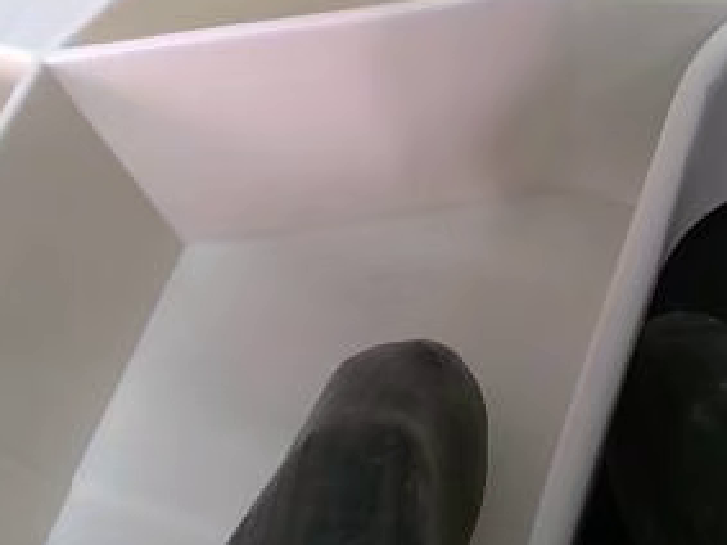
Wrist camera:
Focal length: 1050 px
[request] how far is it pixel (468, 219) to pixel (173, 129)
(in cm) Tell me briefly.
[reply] approx 4 cm
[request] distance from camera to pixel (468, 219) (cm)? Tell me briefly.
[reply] 12 cm or so.
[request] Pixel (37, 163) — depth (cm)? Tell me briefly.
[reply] Around 12 cm.
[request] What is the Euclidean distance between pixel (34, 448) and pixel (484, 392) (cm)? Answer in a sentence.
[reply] They're about 5 cm apart.
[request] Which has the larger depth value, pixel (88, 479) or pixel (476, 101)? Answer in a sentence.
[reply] That would be pixel (88, 479).
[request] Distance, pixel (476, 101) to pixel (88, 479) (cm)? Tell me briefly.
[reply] Estimated: 7 cm.
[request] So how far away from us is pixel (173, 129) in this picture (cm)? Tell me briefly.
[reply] Close to 12 cm.
